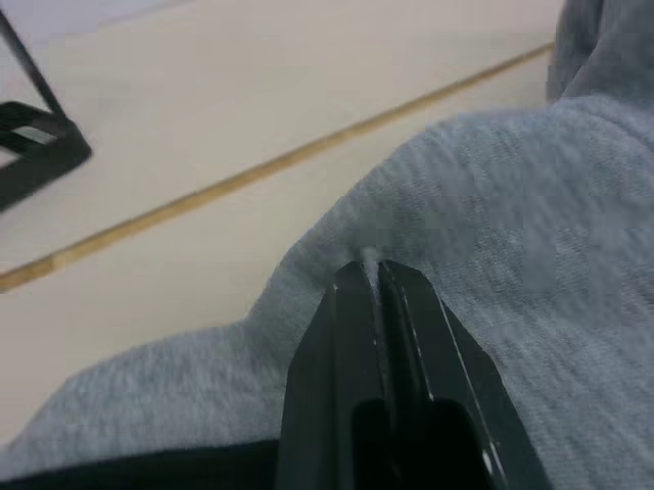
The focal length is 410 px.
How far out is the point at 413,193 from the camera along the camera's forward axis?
94 mm

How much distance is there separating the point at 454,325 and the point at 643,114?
0.078 m

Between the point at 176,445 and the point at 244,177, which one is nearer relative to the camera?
the point at 176,445

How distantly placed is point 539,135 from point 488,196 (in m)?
0.019

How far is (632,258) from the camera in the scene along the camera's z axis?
0.296 feet

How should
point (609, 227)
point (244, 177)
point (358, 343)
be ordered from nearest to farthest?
point (358, 343)
point (609, 227)
point (244, 177)

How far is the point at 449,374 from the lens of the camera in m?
0.061

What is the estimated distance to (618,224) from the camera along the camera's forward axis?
0.092 meters

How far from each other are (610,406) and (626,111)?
0.072 m

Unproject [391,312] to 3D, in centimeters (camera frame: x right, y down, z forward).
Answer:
(1.2, 1.3, 7.6)

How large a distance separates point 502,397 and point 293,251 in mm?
60

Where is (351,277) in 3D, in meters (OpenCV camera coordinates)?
(0.005, 0.006, 0.085)

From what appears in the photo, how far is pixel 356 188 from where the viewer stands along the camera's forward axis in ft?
0.330

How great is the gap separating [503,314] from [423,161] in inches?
1.58

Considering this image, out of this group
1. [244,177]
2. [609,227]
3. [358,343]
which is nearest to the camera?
[358,343]

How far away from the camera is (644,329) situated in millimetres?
85

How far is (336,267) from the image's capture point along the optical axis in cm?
9.6

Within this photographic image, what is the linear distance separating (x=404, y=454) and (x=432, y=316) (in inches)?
0.91

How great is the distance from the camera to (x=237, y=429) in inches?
3.43

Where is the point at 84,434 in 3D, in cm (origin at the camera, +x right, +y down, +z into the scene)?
(-5.5, 4.3, 9.0)

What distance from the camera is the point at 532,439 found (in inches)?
2.83

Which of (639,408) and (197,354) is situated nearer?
(639,408)
